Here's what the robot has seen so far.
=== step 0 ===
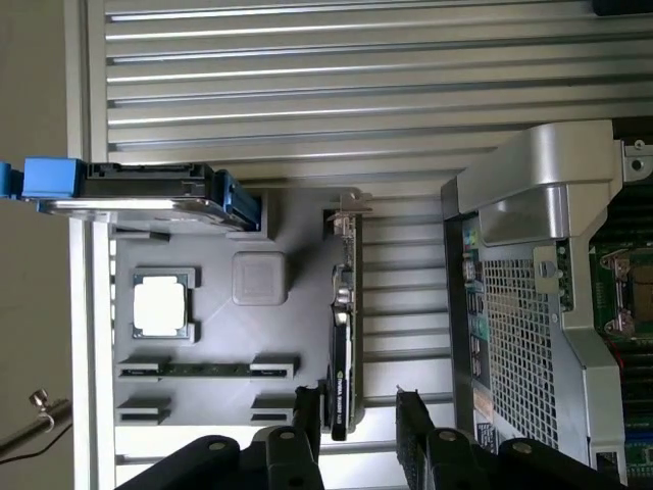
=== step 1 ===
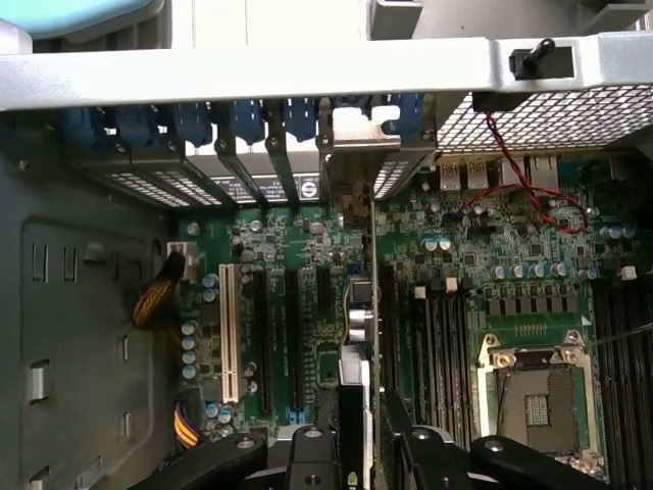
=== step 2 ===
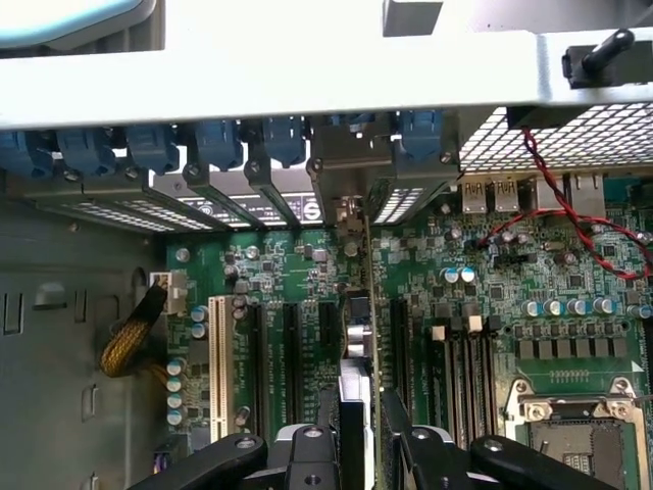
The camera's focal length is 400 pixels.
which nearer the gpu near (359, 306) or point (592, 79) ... Point (592, 79)
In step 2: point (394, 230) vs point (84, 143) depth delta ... 121 mm
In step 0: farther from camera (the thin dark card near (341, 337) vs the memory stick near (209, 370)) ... The memory stick
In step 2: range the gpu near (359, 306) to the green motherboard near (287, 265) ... 77 mm
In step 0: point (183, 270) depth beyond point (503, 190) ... 117 mm
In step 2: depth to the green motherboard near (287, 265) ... 237 mm
